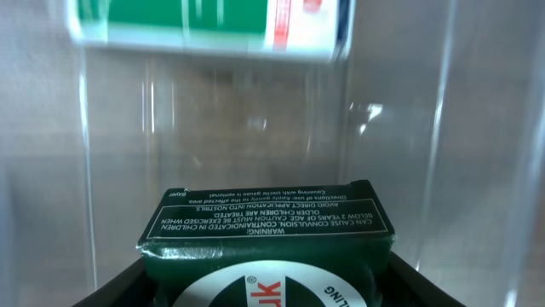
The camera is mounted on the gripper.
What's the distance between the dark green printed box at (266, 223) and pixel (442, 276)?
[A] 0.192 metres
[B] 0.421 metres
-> [A]
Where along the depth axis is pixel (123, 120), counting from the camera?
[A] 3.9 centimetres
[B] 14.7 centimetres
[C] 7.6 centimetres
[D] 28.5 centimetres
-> [B]
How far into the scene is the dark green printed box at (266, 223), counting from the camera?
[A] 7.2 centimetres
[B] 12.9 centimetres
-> [A]
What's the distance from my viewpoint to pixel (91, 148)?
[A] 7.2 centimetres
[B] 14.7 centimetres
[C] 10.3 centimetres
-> [B]
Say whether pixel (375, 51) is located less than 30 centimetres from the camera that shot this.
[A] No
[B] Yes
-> [B]
